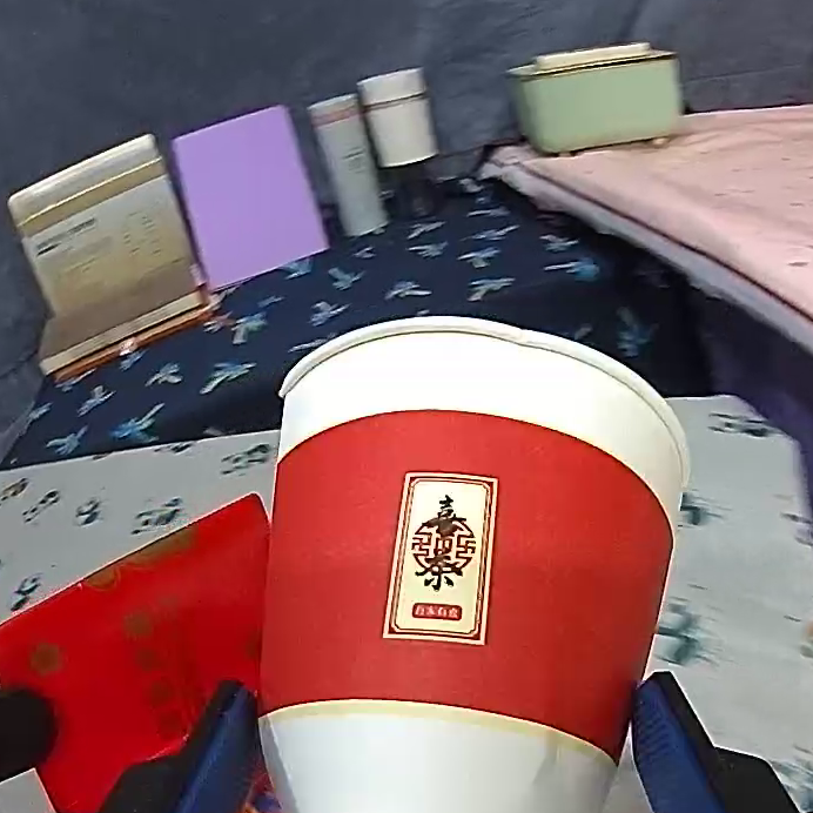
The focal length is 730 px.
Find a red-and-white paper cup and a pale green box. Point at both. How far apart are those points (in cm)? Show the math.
Red-and-white paper cup: pixel (472, 591), depth ≈ 10.3 cm
Pale green box: pixel (596, 98), depth ≈ 72.7 cm
Offset across the image ≈ 51.2 cm
Depth offset = 72.7 - 10.3 = 62.4 cm
Distance = √(offset across the image² + depth offset²) = √(51.2² + 62.4²) = 80.7 cm
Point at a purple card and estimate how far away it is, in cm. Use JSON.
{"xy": [246, 192], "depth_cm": 85.5}
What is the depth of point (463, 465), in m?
0.111
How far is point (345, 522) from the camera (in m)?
0.112
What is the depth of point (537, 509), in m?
0.110
